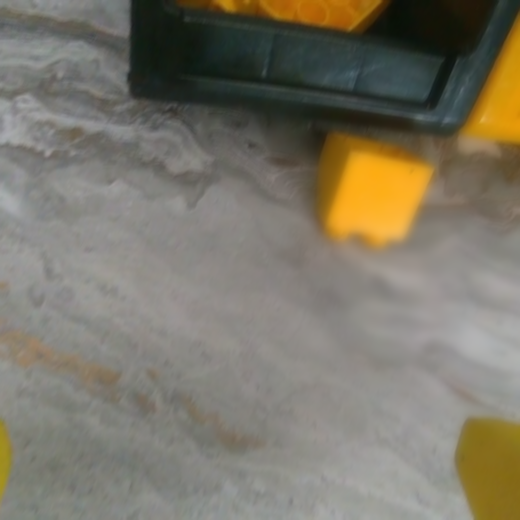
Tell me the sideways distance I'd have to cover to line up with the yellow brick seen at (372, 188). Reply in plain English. Just about 4.9 cm right.
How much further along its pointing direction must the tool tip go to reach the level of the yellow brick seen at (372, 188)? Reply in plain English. Around 8.6 cm to go.
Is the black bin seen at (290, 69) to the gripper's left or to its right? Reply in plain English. From what I can see, right.
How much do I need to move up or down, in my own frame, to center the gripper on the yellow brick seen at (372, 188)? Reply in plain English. It's 3.2 cm up.
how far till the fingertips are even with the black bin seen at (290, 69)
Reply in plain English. Around 9.5 cm forward.
